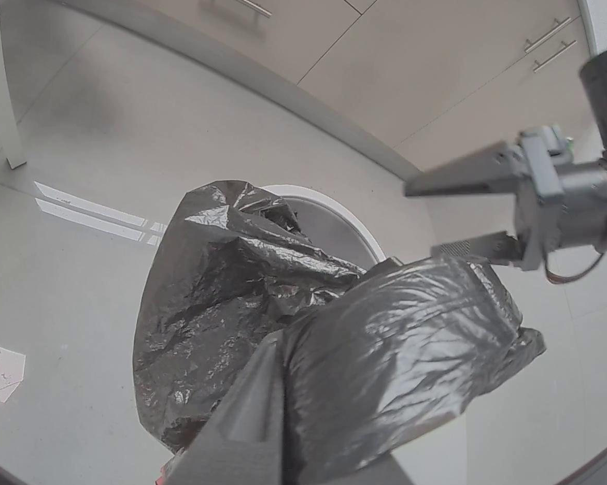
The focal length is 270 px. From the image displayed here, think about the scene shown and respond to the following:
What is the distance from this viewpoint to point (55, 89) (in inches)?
12.00

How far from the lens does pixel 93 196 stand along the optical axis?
32.6 cm

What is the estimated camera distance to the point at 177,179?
1.410 feet

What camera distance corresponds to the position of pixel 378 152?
0.875m

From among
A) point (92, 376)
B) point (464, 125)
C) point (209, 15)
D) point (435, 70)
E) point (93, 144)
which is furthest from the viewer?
point (464, 125)

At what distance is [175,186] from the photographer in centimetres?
42.4

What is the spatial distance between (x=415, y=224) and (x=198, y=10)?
0.940 metres

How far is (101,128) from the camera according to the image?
0.355 metres

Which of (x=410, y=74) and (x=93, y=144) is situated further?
(x=410, y=74)

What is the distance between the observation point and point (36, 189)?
26.9 centimetres

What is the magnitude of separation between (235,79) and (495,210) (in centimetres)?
97.2

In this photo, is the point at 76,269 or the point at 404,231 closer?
the point at 76,269

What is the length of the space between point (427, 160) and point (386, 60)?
1.389ft

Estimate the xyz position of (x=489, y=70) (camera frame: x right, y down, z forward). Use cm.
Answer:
(47.3, -40.3, 50.5)

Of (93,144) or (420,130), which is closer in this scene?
(93,144)

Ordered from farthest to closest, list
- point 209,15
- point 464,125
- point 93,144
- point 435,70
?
point 464,125 → point 435,70 → point 209,15 → point 93,144

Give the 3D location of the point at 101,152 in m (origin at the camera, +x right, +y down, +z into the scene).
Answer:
(-0.328, -0.137, 0.349)

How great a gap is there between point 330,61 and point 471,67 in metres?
0.350

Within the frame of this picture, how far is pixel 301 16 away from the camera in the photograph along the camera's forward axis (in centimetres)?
41.2

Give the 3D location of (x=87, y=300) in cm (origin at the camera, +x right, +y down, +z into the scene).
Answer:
(-27.4, 8.6, 28.5)

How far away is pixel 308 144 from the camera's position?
710mm

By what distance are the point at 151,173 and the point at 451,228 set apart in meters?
1.034

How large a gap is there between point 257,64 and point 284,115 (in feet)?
0.589
